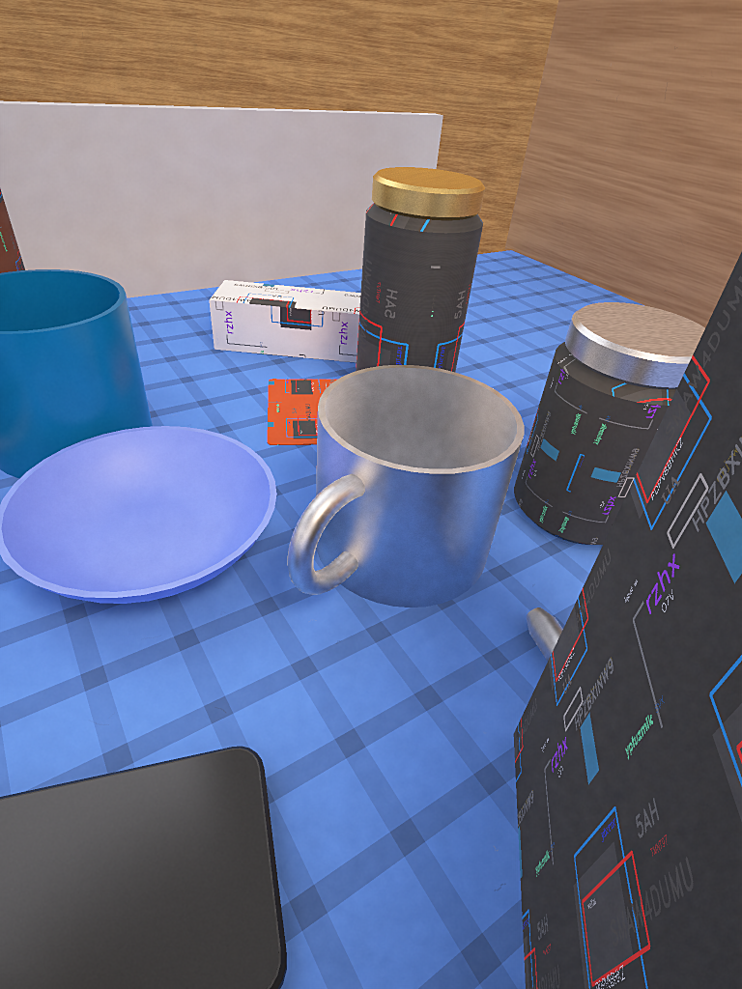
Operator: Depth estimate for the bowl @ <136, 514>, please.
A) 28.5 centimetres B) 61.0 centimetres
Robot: A)
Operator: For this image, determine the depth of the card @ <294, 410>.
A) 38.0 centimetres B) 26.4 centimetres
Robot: A)
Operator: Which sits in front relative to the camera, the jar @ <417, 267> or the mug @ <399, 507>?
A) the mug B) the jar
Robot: A)
